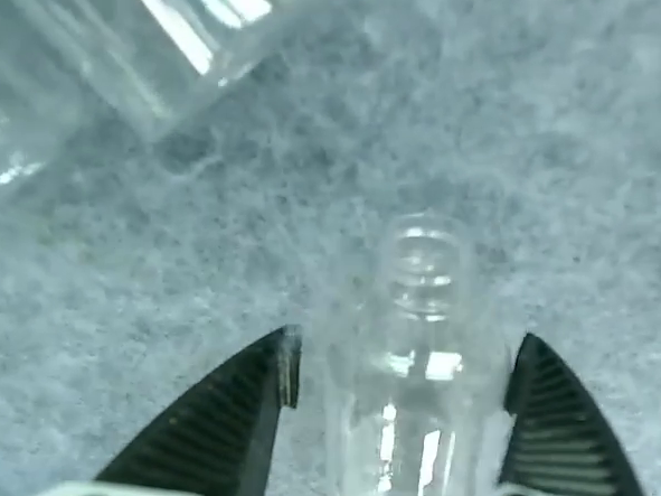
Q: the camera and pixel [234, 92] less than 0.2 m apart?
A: Yes.
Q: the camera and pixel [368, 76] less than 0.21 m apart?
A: Yes.
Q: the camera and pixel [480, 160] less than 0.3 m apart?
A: Yes.
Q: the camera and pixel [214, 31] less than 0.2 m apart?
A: Yes.
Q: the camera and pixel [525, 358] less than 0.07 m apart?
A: No.
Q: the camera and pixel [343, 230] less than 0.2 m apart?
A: Yes.
